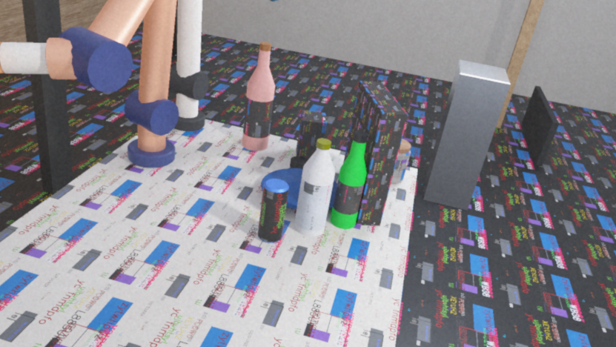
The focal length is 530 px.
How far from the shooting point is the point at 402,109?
1.154 meters

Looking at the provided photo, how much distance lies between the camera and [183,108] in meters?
1.556

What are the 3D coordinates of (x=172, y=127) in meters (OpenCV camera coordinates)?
(-0.345, -0.116, 1.346)

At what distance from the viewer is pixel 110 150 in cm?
275.2

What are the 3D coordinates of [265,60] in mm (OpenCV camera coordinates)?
(-115, -302, 1422)

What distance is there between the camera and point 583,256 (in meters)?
2.506

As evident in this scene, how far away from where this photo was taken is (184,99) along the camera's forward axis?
5.061ft

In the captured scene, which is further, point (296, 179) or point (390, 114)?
point (296, 179)

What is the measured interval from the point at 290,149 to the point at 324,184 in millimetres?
457

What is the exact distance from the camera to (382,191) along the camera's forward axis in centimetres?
121.8

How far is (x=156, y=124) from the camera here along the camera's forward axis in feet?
4.261

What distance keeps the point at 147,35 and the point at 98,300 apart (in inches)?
24.62

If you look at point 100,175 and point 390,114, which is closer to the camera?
point 390,114

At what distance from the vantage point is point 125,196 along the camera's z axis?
1217 mm

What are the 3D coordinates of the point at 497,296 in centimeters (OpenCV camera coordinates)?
(76.6, 49.8, 214.6)

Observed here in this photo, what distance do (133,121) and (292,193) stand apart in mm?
439

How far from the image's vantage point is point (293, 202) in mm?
1294

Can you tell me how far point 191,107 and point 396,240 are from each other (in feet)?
2.395

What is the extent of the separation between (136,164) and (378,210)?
2.041 ft

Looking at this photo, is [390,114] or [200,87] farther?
[200,87]

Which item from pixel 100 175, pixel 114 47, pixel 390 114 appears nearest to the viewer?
pixel 114 47

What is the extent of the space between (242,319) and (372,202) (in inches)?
17.33

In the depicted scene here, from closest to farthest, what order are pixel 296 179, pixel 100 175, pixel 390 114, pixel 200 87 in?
pixel 390 114 < pixel 100 175 < pixel 296 179 < pixel 200 87
